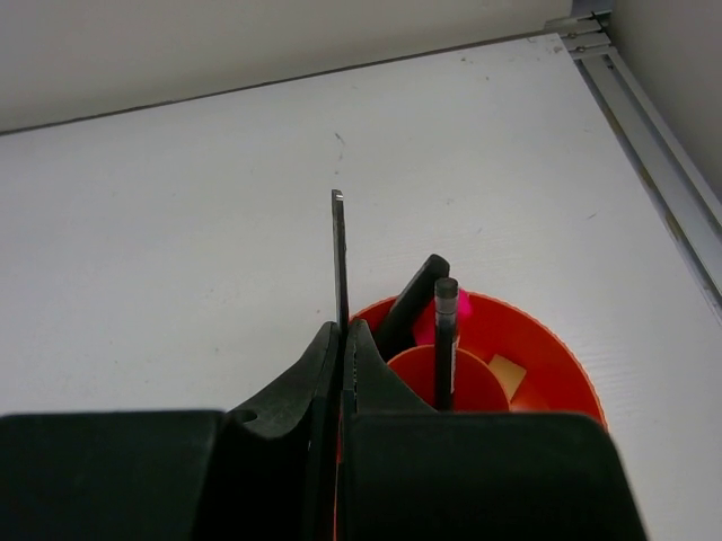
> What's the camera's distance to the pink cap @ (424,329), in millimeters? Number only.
247
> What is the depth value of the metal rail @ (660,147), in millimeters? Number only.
413
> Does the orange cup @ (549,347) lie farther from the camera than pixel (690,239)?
Nope
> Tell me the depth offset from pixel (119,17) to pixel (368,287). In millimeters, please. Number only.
-118
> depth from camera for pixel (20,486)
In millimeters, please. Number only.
31
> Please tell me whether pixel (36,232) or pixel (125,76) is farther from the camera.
pixel (125,76)
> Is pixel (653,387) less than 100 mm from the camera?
Nope
